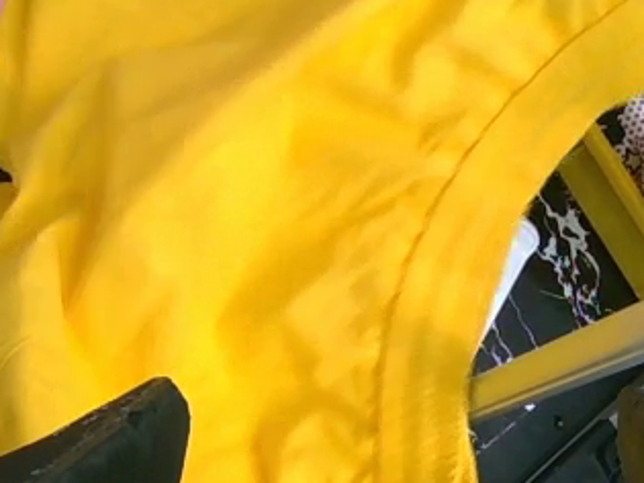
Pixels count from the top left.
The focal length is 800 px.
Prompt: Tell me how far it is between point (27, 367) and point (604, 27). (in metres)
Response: 0.30 metres.

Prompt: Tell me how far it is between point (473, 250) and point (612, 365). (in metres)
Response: 0.09 metres.

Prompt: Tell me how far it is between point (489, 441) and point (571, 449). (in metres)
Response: 0.07 metres.

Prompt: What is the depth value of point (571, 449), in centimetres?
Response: 55 centimetres.

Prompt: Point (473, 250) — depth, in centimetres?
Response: 37 centimetres.

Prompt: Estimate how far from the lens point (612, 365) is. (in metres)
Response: 0.31 metres.

